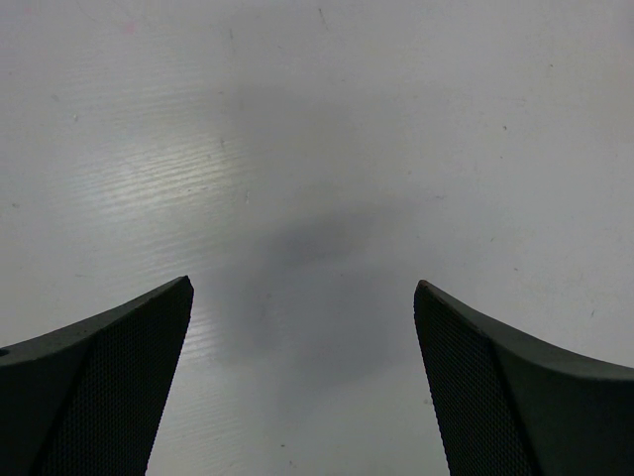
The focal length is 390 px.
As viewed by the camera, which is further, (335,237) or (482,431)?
(335,237)

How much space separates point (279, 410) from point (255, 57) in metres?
0.247

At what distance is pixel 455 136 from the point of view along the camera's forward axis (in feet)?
0.956

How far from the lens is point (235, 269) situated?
26.6 cm

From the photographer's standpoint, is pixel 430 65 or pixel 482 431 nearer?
pixel 482 431

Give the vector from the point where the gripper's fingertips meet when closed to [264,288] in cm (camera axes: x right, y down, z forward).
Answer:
(-2.9, 1.5, 12.2)

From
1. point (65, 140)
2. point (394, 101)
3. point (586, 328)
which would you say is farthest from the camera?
point (586, 328)

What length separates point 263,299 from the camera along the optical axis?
0.271 meters

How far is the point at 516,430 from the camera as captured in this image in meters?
0.073

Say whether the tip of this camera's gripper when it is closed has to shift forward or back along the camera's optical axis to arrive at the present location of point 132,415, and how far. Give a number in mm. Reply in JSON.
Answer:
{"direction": "back", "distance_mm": 47}

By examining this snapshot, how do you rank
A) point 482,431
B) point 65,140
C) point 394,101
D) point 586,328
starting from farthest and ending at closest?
point 586,328 > point 394,101 > point 65,140 > point 482,431

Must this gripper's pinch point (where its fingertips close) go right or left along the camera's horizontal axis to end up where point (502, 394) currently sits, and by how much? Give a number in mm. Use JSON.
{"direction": "right", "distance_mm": 44}

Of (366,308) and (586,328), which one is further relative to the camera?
(586,328)

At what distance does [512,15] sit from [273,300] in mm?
281

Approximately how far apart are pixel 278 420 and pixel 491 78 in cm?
30.1

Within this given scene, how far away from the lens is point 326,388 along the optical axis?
11.24 inches

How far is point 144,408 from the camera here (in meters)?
0.109

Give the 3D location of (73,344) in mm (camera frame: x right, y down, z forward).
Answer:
(-51, 22, 82)

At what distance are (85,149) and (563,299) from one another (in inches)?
14.84

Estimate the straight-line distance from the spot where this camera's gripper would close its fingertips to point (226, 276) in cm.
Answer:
12.8

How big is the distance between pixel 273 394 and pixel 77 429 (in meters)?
0.212

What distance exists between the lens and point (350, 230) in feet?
0.919

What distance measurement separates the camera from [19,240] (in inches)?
9.36

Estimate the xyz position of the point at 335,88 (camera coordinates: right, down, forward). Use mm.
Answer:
(14, -106, 270)

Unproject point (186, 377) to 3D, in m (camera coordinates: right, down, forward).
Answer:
(-0.088, 0.094, 0.265)

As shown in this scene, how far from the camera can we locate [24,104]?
0.233 meters

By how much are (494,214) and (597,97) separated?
0.436ft
